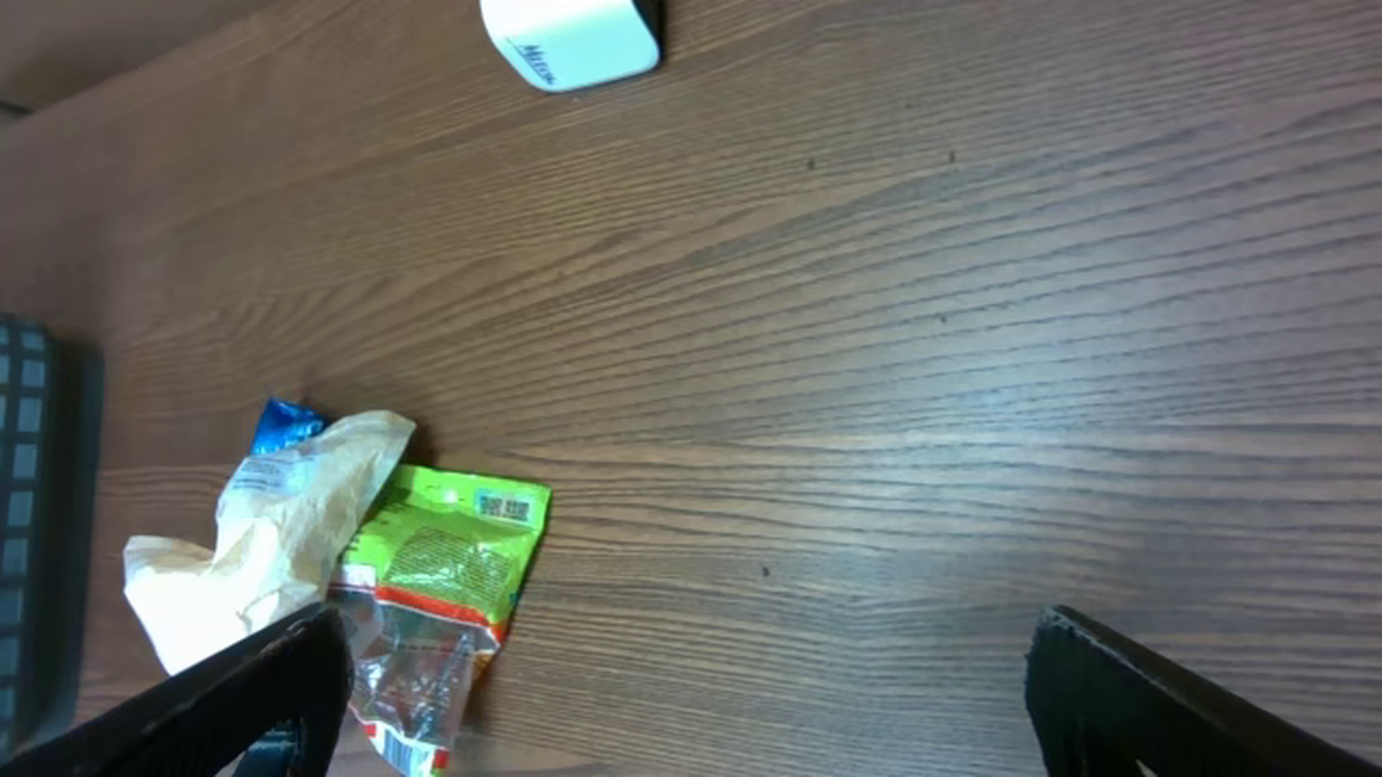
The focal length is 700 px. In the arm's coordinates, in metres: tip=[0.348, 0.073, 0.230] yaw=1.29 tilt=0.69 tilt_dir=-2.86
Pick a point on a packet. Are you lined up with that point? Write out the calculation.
Packet: pixel (439, 553)
Going straight down, the gripper lands at: (903, 531)
Error right in the picture ≈ -0.248 m
Error up in the picture ≈ -0.020 m
Picture right, in the arm's axes = (cos(yaw), sin(yaw)) = (cos(1.29), sin(1.29)) = (0.277, 0.961)
Picture up, in the arm's axes = (-sin(yaw), cos(yaw)) = (-0.961, 0.277)
Move = error right × picture right + error up × picture up = -0.248 × (0.277, 0.961) + (-0.020) × (-0.961, 0.277) = (-0.049, -0.244) m
New position = tip + move = (0.348, 0.073) + (-0.049, -0.244) = (0.299, -0.171) m
Distance to move = √((-0.049)² + (-0.244)²) = 0.249 m
Lined up (within 0.02 m)? 0.249 ≥ 0.02, so no
